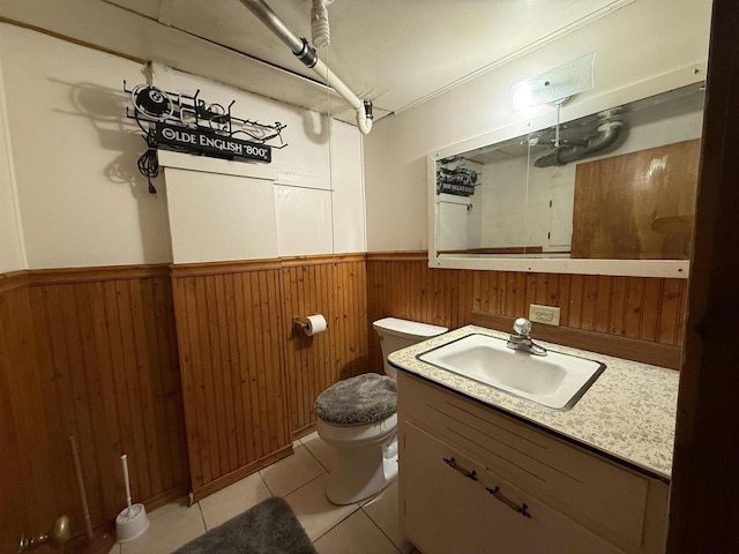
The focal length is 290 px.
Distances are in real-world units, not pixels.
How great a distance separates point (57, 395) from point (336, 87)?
189cm

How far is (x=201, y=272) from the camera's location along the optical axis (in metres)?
1.43

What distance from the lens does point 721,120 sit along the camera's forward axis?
0.26 metres

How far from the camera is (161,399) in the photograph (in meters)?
1.43

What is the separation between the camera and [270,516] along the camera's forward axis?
1377mm

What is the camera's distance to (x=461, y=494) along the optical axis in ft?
3.11

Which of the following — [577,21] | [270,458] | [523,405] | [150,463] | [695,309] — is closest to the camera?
[695,309]

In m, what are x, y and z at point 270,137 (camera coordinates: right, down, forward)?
(-0.57, -0.81, 1.65)

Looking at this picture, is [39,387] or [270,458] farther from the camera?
[270,458]

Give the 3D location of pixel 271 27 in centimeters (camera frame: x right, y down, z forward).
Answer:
(-35, -89, 102)

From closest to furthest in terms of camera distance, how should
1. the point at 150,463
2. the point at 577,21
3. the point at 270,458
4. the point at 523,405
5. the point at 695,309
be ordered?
the point at 695,309 < the point at 523,405 < the point at 577,21 < the point at 150,463 < the point at 270,458

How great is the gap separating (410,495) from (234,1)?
1.97 m

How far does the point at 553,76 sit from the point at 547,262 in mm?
792

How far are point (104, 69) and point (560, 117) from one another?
198cm

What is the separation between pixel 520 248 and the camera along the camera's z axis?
1433 mm

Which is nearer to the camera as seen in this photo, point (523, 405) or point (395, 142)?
point (523, 405)

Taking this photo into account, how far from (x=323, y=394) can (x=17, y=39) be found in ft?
6.40

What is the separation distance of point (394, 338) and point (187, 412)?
1.17 metres

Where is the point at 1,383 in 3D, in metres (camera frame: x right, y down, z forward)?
(-1.11, 0.32, 0.86)

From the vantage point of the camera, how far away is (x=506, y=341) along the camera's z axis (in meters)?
1.34

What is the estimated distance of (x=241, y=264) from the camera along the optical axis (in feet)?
5.08

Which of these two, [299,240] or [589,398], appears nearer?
[589,398]

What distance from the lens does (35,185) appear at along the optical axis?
114 cm
